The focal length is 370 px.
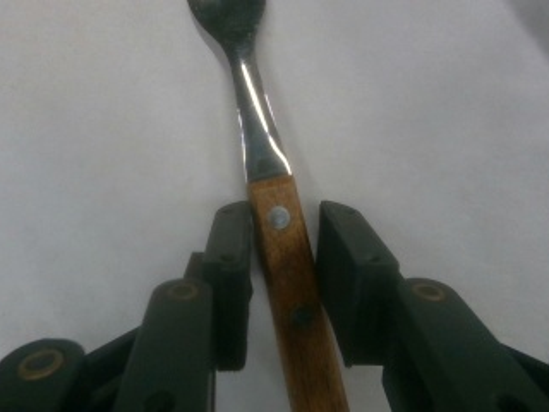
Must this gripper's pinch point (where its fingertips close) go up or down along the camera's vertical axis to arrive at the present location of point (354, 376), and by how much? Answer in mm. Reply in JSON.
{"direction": "down", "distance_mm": 44}

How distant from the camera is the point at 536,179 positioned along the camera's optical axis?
0.381 ft

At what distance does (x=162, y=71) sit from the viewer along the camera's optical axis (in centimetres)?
11.4

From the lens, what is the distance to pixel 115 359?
61 mm

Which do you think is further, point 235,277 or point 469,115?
point 469,115

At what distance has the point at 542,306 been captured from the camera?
0.116m

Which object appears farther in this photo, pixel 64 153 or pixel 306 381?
pixel 64 153

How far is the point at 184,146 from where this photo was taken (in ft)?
0.373

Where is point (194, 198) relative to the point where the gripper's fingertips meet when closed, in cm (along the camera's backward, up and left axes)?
(-0.1, 0.9, 2.6)

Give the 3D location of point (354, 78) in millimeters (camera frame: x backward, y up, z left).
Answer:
(-115, 39, -24)

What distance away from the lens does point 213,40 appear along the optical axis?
115 mm

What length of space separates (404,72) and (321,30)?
0.028m

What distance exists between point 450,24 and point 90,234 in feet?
0.420

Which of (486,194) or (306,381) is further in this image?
(486,194)

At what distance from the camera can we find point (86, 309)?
0.112m

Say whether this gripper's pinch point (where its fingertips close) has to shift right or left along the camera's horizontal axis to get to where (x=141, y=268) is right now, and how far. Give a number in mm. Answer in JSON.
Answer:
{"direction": "left", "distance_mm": 43}

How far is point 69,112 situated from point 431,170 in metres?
0.113

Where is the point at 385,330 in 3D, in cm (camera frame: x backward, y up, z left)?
(-7.1, -2.3, -2.1)

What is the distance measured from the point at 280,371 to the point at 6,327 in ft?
0.285

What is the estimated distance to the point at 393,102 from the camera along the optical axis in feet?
0.379

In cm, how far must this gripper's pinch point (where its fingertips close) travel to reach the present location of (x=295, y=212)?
2.7

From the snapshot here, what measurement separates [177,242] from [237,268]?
0.050 metres

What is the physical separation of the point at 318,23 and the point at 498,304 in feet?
0.332

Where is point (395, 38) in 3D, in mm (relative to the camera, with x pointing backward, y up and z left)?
(-116, 51, -37)

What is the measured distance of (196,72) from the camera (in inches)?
4.50
